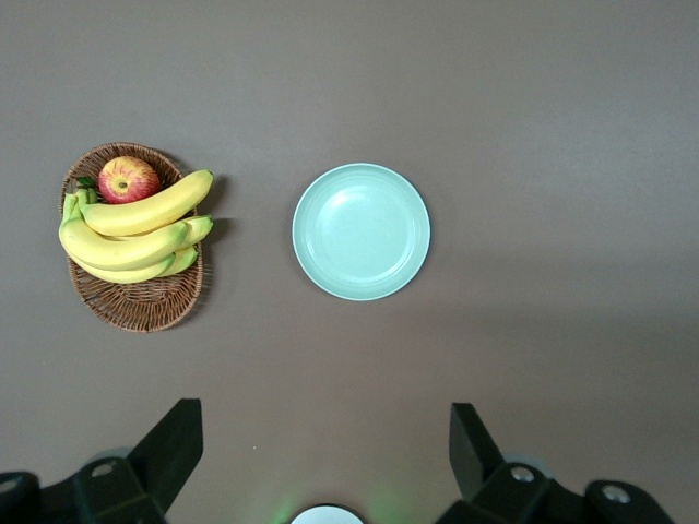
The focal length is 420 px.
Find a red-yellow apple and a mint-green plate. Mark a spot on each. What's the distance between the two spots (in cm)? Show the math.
Red-yellow apple: pixel (127, 179), depth ≈ 56.4 cm
Mint-green plate: pixel (360, 229), depth ≈ 63.2 cm
Difference across the image ≈ 32.0 cm
Depth difference = 63.2 − 56.4 = 6.8 cm
Distance = √(difference across the image² + depth difference²) = √(32.0² + 6.8²) = 32.7 cm
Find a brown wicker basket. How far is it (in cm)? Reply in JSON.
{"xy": [149, 306], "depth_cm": 65.9}
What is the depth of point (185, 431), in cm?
13.6
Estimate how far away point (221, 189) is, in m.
0.633
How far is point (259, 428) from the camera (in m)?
0.698
